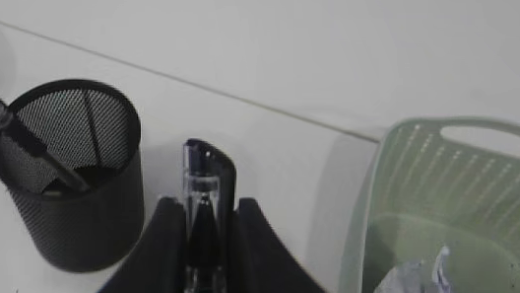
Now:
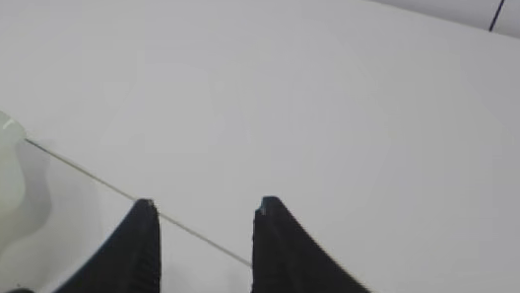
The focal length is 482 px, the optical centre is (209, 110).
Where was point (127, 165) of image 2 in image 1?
[24, 9]
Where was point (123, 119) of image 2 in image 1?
out of view
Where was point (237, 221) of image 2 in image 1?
[119, 38]
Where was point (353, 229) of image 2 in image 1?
[203, 29]
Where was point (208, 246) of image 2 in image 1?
[99, 58]
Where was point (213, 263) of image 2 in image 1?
[104, 69]
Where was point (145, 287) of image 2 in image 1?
on the gripper
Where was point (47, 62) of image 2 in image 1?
out of view
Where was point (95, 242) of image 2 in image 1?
[12, 69]
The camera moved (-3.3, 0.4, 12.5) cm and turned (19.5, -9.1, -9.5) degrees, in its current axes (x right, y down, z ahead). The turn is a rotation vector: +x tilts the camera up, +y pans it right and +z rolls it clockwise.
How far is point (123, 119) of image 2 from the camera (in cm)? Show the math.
In image 1: out of view, so can't triangulate
Depth ~ 46.0 cm
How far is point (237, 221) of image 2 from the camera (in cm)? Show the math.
In image 1: (119, 38)
Lens distortion: small
Without the rotation = (119, 38) rotated by (-19.5, 9.1, 9.5) degrees = (196, 196)
Parallax in x = 196 - 237 = -41 px
Pixels from centre = 196 - 209 = -13 px
Depth = (focal length * move right - pixels from centre * move ahead) / parallax = (482 * (-3.3) - (-13) * 12.5) / (-41) = (-1590.6 - (-162.5)) / (-41) = -1428.1 / (-41) = 34.8 cm
